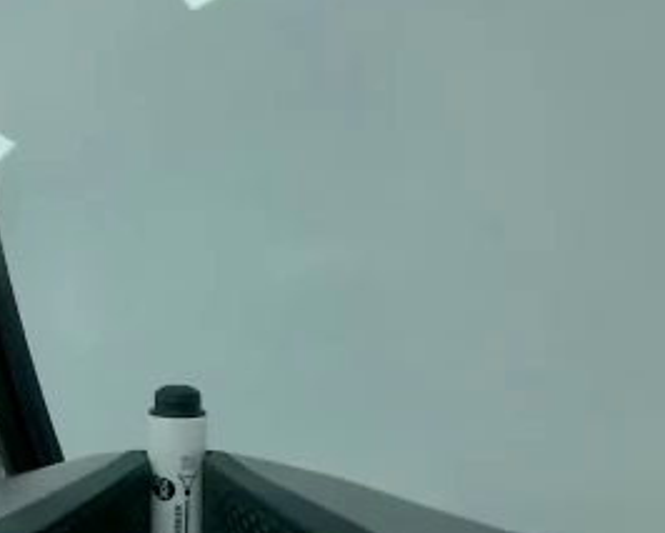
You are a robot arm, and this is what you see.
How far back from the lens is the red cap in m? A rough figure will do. This photo doesn't show any red cap.
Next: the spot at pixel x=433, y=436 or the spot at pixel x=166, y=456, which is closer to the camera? The spot at pixel x=166, y=456
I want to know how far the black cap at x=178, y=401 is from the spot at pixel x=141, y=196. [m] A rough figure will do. Approximately 0.11 m
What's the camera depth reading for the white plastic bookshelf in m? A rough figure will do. There isn't a white plastic bookshelf in this view.
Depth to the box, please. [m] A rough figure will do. I don't see the box anywhere in the frame.
